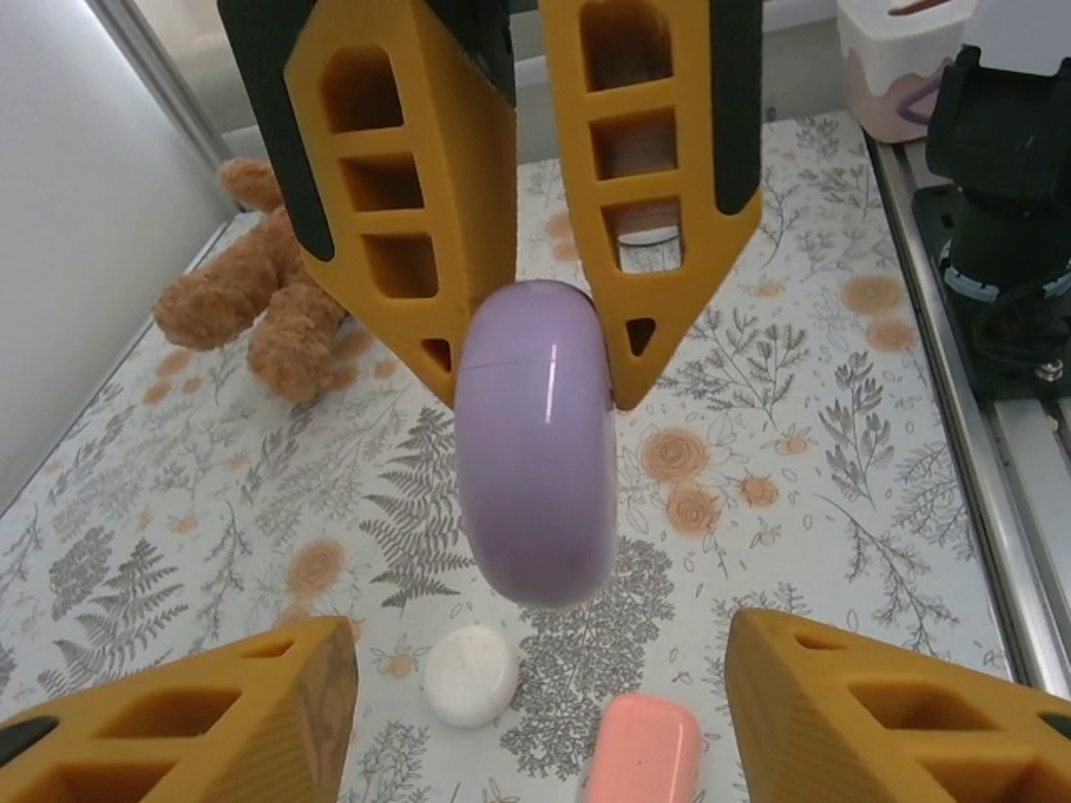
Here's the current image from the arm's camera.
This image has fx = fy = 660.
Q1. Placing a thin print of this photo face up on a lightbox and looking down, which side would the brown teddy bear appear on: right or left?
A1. left

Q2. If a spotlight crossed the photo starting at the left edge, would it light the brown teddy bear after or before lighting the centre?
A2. before

